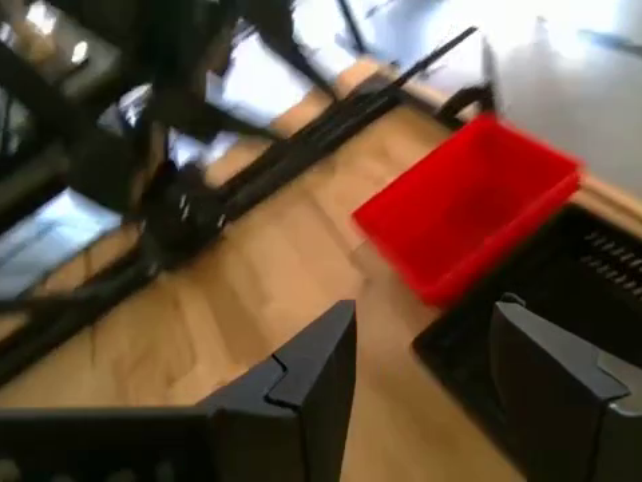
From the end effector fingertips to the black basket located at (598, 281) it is 28.7 cm.
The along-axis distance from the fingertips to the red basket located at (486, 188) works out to 34.7 cm.
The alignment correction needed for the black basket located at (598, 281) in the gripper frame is 16.0 cm to the right and 9.5 cm down.
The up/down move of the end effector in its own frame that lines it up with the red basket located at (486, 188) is 4.9 cm down.
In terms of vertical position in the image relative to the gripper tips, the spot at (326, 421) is further down.
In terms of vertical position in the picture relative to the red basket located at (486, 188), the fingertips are further down.
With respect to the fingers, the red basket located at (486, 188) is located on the right.
